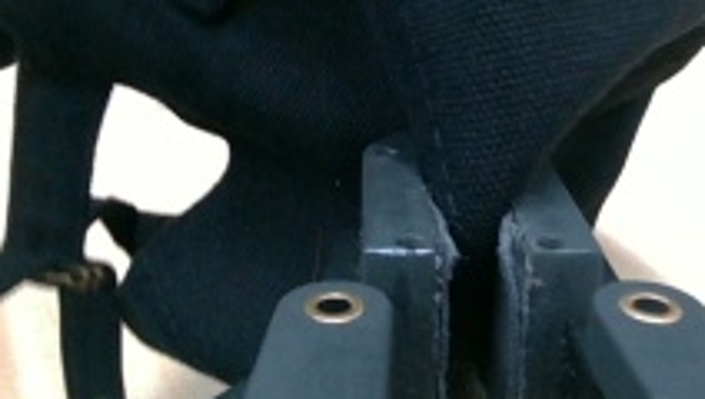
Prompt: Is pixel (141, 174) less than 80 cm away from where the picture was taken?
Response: Yes.

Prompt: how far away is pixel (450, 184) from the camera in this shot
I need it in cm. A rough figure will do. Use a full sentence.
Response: Pixel (450, 184) sits 9 cm from the camera.

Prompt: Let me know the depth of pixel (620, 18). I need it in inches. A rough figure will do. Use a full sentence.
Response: The estimated depth of pixel (620, 18) from the camera is 3 in.

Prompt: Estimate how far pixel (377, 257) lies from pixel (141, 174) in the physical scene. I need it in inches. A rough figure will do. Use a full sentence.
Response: The vector from pixel (141, 174) to pixel (377, 257) has a length of 11 in.

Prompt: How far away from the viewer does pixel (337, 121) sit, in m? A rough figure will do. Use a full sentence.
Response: The depth of pixel (337, 121) is 0.11 m.

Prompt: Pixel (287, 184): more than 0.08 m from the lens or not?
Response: Yes.

